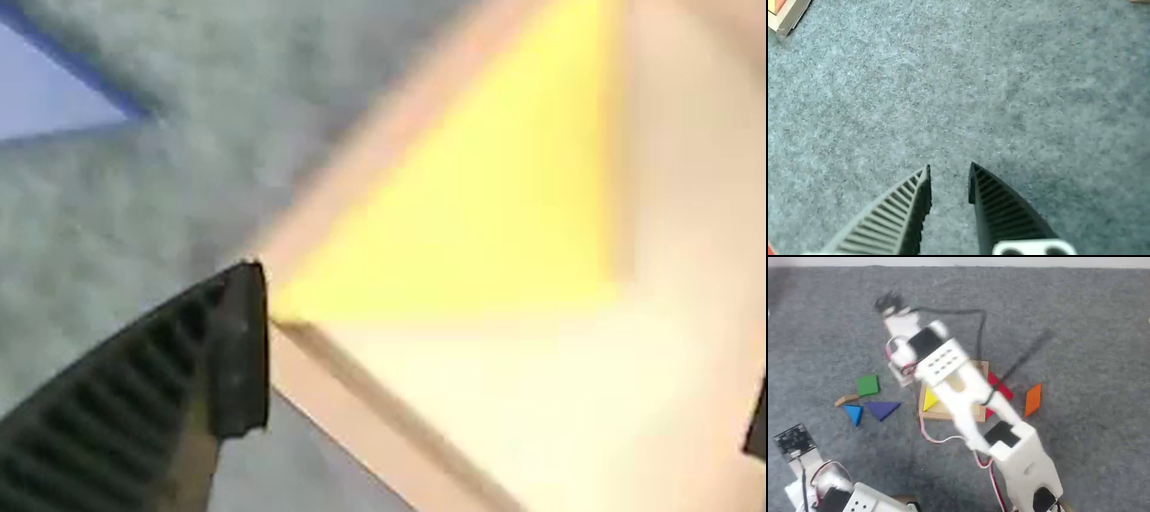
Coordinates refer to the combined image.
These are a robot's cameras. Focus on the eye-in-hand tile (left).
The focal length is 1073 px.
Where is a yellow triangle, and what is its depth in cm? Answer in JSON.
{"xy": [485, 187], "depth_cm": 21.5}
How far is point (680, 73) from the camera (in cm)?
21.1
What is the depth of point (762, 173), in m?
0.213
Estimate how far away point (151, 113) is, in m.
0.219
